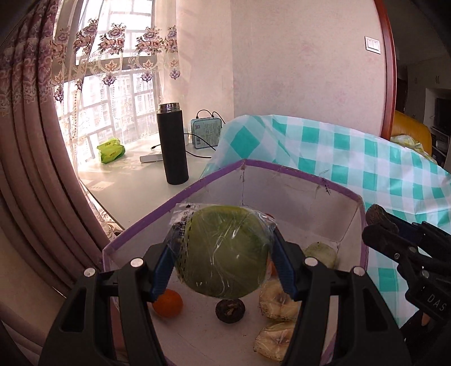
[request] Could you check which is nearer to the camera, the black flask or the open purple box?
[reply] The open purple box
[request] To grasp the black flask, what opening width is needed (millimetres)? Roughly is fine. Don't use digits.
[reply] Sixty-three millimetres
